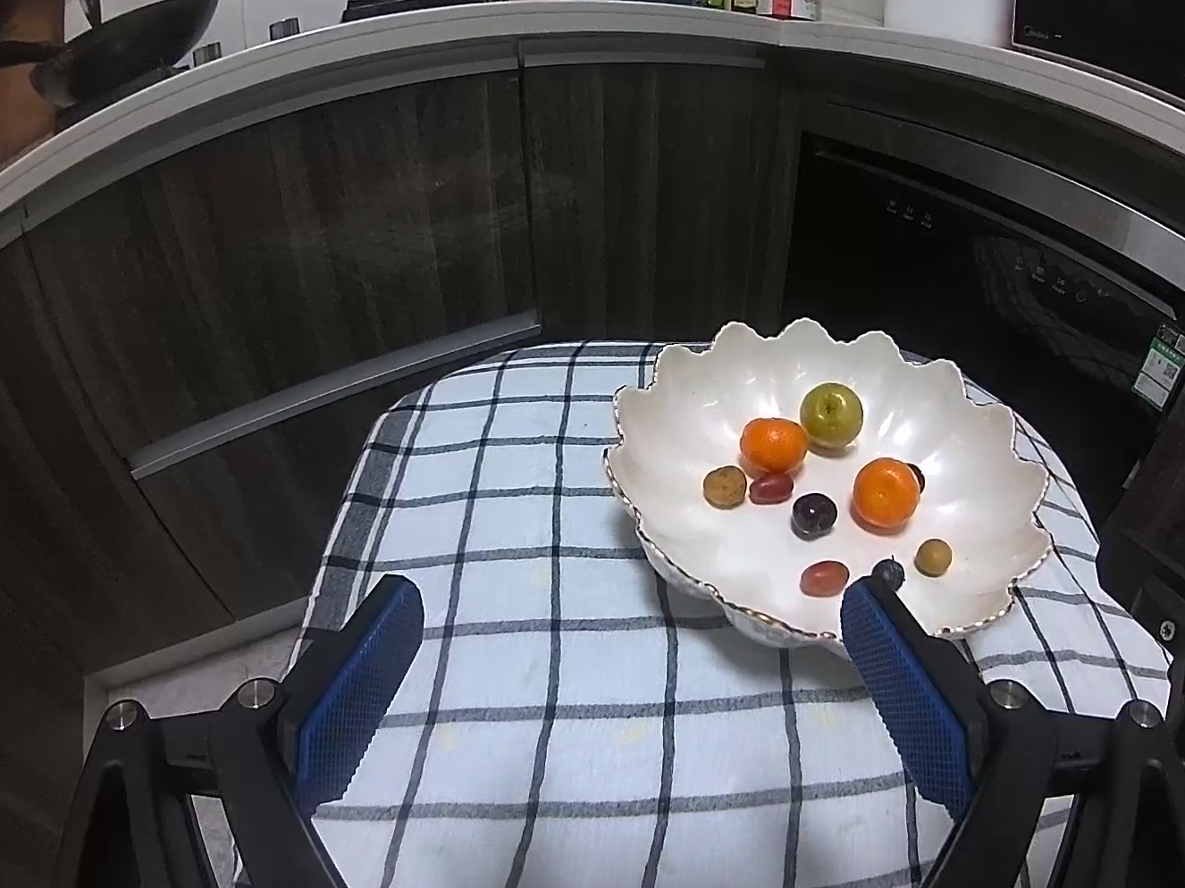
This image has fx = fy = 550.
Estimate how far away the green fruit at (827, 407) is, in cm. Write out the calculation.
Physical span ≈ 4.8 cm
Edge pixels: (817, 385), (846, 445)
Span in the image = sqrt((846 - 817)^2 + (445 - 385)^2) = 67 px
Depth = focal length * physical span / span in the image = 550 * 4.8 / 67 = 39.4 cm
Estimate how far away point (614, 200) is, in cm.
66.0
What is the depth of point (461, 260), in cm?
60.2
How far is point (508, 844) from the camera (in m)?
0.193
